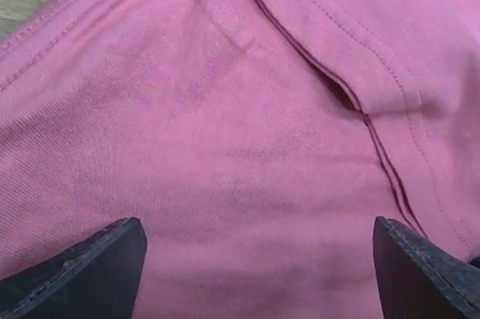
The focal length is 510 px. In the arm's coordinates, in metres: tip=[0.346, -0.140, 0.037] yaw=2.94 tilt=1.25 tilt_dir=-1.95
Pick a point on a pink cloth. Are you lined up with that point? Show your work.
Pink cloth: at (318, 45)
Going straight down, the gripper lands at: (235, 238)
Offset right in the image ≈ 0.023 m
Offset up in the image ≈ 0.068 m
Image right, in the arm's axes = (cos(yaw), sin(yaw)) = (cos(2.94), sin(2.94)) = (-0.980, 0.200)
Image up, in the arm's axes = (-sin(yaw), cos(yaw)) = (-0.200, -0.980)
Move = offset right · image right + offset up · image up = 0.023 · (-0.980, 0.200) + 0.068 · (-0.200, -0.980) = (-0.036, -0.062) m
Target = tip + move = (0.346, -0.140) + (-0.036, -0.062) = (0.310, -0.202) m
Length of the move = √((-0.036)² + (-0.062)²) = 0.072 m
Lined up (within 0.02 m)? 0.072 ≥ 0.02, so no
